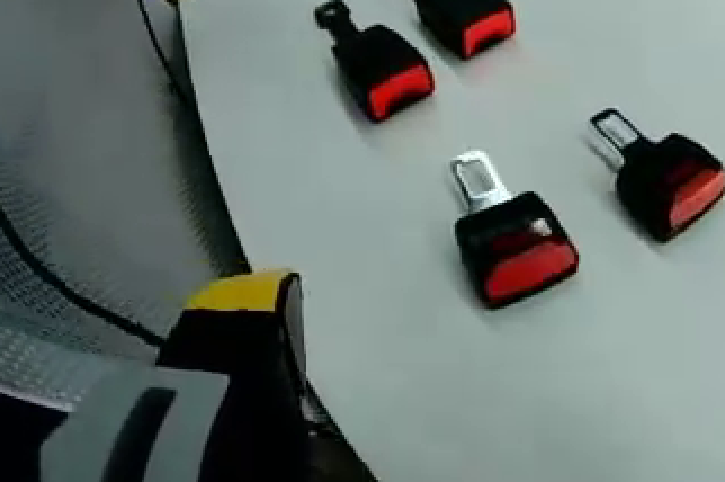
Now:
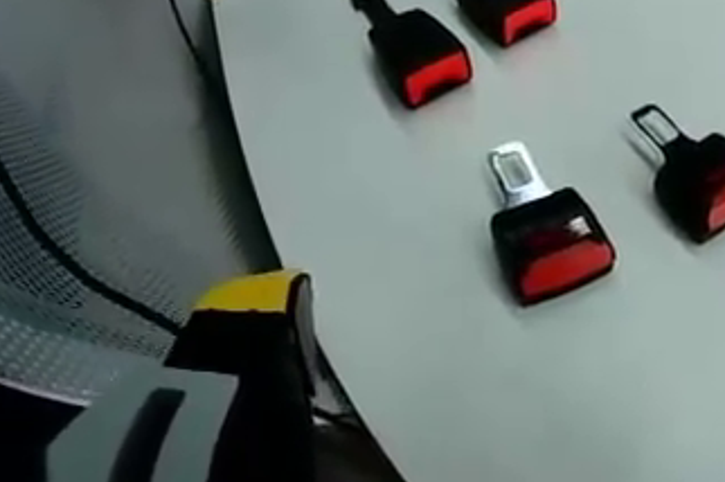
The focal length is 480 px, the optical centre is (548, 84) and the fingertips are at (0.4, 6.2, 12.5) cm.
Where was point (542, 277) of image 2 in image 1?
[506, 280]
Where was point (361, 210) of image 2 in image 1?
[328, 221]
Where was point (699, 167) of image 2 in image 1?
[659, 168]
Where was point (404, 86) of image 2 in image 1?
[368, 100]
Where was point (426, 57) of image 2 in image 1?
[389, 71]
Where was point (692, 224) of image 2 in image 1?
[654, 223]
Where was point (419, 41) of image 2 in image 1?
[382, 55]
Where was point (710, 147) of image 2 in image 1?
[669, 148]
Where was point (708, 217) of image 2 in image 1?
[669, 215]
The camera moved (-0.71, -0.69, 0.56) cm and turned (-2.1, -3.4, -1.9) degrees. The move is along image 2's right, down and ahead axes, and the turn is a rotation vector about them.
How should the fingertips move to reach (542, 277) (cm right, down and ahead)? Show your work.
Same point in image 1: (506, 280)
Lens distortion: small
With the camera's turn undone = (506, 280) rotated by (2.1, 3.4, 1.9) degrees = (529, 258)
Disparity in y = 258 - 277 = -19 px
Pixels from centre = 258 - 84 = 174 px
Depth = (focal length * move down - pixels from centre * move ahead) / disparity = (480 * (-0.69) - 174 * 0.56) / (-19) = (-331.2 - 97.44) / (-19) = -428.64 / (-19) = 22.6 cm
Right of the camera: about -0.3 cm
Down from the camera: about 9.6 cm
Offset = (right, down, depth) - fingertips = (-0.3, 9.6, 22.6) - (0.4, 6.2, 12.5) = (-0.7, 3.4, 10.1) cm
Between the fingers? no
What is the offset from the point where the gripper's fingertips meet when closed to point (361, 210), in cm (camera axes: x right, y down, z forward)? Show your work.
Same point in image 1: (328, 221)
Lens distortion: too large to triangulate
Depth by eye: about 25.6 cm
Right of the camera: about -10.8 cm
Down from the camera: about 7.3 cm
Offset = (right, down, depth) - fingertips = (-10.8, 7.3, 25.6) - (0.4, 6.2, 12.5) = (-11.2, 1.1, 13.1) cm
Between the fingers? no
